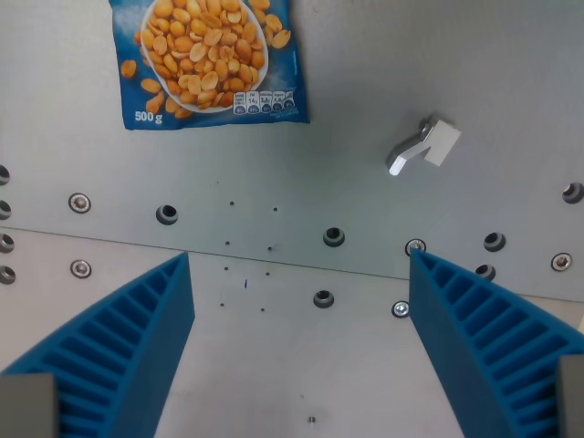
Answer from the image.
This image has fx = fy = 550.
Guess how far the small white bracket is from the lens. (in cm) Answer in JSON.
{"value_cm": 41.5}
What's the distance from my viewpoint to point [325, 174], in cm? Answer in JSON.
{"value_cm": 44.4}
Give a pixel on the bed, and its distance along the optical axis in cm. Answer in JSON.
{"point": null, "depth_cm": null}
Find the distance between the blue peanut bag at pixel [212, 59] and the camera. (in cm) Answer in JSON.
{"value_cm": 38.6}
